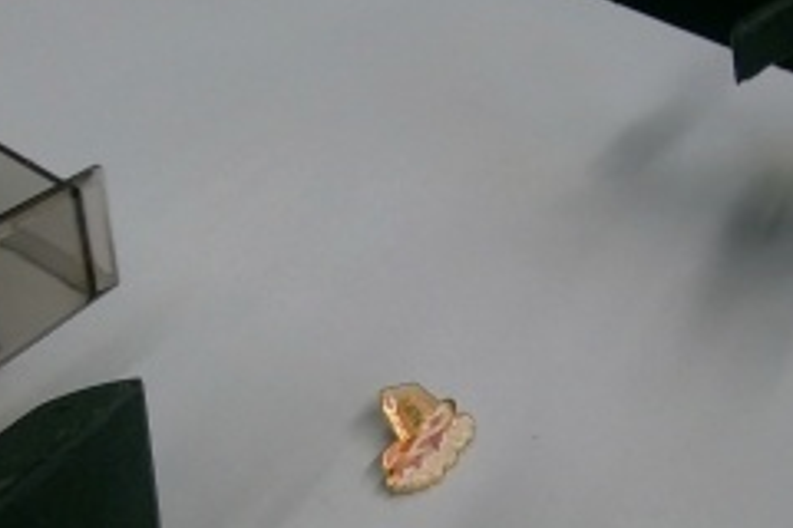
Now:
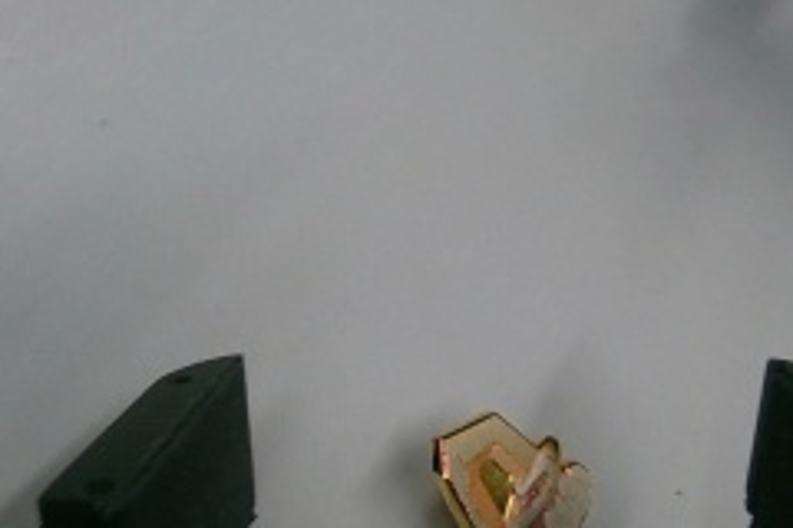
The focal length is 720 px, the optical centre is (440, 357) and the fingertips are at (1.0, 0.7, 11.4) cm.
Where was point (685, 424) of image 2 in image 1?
[544, 402]
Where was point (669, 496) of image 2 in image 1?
[528, 438]
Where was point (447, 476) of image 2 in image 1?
[386, 408]
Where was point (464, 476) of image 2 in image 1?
[394, 408]
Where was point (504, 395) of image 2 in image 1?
[422, 375]
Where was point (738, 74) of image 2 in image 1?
[627, 197]
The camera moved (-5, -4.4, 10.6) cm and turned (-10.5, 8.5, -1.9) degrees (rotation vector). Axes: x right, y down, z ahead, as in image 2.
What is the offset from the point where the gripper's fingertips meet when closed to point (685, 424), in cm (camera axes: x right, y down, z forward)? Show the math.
Match in image 1: (544, 402)
Lens distortion: small
Without the rotation = (544, 402) rotated by (10.5, -8.5, 1.9) degrees = (437, 271)
Shift in x = 437 − 685 = -248 px
Pixels from centre = 437 − 440 = -3 px
Depth = (focal length × move right − pixels from centre × move ahead) ÷ shift = (720 × (-5) − (-3) × 10.6) ÷ (-248) = (-3600 − (-31.8)) ÷ (-248) = -3568.2 ÷ (-248) = 14.4 cm
Right of the camera = (x − centre x) × depth ÷ focal length = (685 − 440) × 14.4 ÷ 720 = 4.9 cm
Down from the camera = (y − centre y) × depth ÷ focal length = (424 − 357) × 14.4 ÷ 720 = 1.3 cm
From the fingertips = (right, down, depth) − fingertips = (4.9, 1.3, 14.4) − (1.0, 0.7, 11.4) = (3.9, 0.6, 3.0) cm
Is that point where the fingertips would close? no
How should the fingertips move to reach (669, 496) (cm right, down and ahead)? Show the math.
Match in image 1: (528, 438)
Lens distortion: small
Without the rotation = (528, 438) rotated by (10.5, -8.5, 1.9) degrees = (420, 306)
Shift in x = 420 − 669 = -249 px
Pixels from centre = 420 − 440 = -20 px
Depth = (focal length × move right − pixels from centre × move ahead) ÷ shift = (720 × (-5) − (-20) × 10.6) ÷ (-249) = (-3600 − (-212)) ÷ (-249) = -3388 ÷ (-249) = 13.6 cm
Right of the camera = (x − centre x) × depth ÷ focal length = (669 − 440) × 13.6 ÷ 720 = 4.3 cm
Down from the camera = (y − centre y) × depth ÷ focal length = (496 − 357) × 13.6 ÷ 720 = 2.6 cm
From the fingertips = (right, down, depth) − fingertips = (4.3, 2.6, 13.6) − (1.0, 0.7, 11.4) = (3.3, 1.9, 2.2) cm
Is that point where the fingertips would close? no
